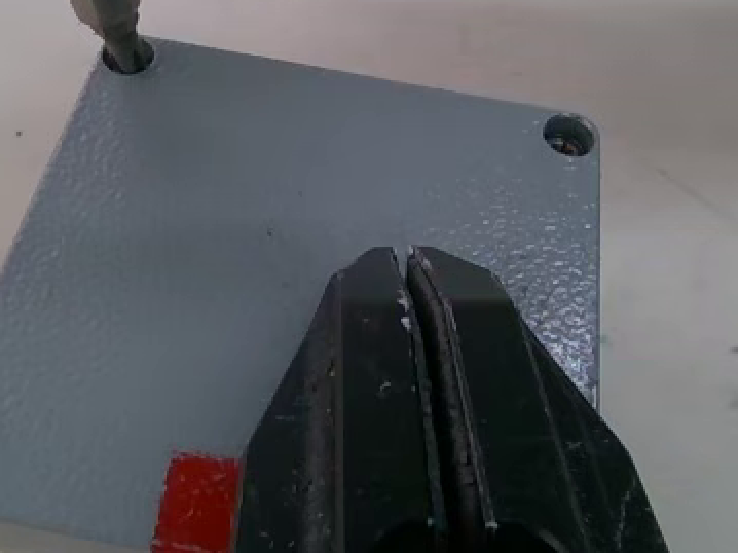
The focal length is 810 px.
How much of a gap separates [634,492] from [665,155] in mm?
144

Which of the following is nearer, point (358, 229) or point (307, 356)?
point (307, 356)

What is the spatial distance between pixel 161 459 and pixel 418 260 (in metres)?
0.037

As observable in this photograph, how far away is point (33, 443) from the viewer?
0.092 metres

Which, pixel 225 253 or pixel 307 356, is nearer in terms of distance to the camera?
pixel 307 356

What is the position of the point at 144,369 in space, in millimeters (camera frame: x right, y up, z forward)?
(-27, -11, 97)

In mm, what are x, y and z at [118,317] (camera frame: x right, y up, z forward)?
(-31, -5, 100)

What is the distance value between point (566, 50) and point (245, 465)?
0.167 meters

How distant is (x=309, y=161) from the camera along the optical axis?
114 millimetres

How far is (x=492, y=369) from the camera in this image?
2.81 inches

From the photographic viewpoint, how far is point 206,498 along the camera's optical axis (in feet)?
0.300

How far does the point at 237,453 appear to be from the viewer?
9.4 cm

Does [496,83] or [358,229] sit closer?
[358,229]

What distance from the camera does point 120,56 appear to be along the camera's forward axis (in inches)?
4.54

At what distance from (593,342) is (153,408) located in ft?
0.178

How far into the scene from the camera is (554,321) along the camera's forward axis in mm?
106

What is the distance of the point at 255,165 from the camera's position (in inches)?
4.44

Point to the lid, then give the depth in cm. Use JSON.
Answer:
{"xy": [282, 276], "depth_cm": 10.5}
